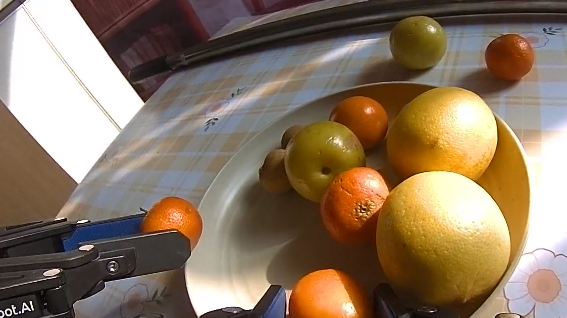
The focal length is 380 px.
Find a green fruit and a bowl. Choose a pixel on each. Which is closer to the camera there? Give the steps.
Green fruit: pixel (324, 148), depth ~ 19.8 cm
Bowl: pixel (260, 239), depth ~ 23.0 cm
Comparison: 19.8 < 23.0
Closer to the camera: green fruit
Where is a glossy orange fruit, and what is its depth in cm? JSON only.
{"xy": [173, 212], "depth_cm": 17.4}
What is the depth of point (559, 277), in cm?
15.1
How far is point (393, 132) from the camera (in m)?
0.187
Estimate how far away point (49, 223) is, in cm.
17.3
